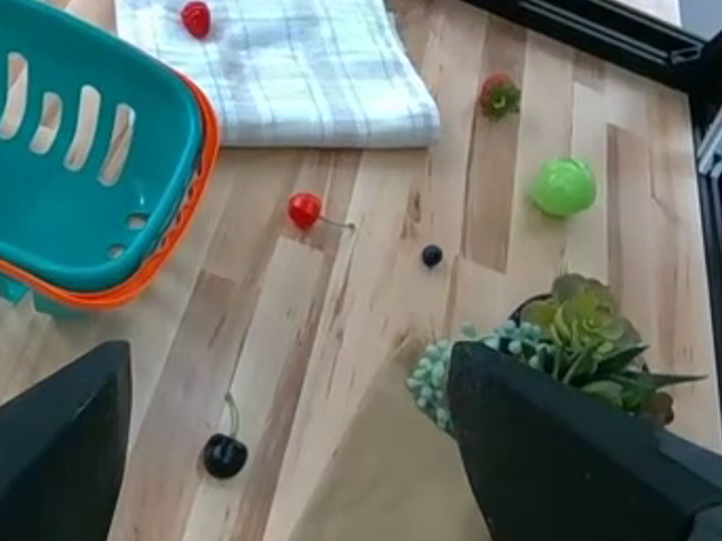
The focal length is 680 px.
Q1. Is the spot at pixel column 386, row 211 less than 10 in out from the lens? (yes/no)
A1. no

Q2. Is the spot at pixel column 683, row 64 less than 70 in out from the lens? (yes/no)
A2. yes

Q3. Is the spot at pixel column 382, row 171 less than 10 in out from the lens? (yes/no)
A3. no

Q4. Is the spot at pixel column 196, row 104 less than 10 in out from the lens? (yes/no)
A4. no

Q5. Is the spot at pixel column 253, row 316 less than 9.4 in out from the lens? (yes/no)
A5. no

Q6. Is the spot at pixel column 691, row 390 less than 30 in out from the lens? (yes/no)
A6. yes

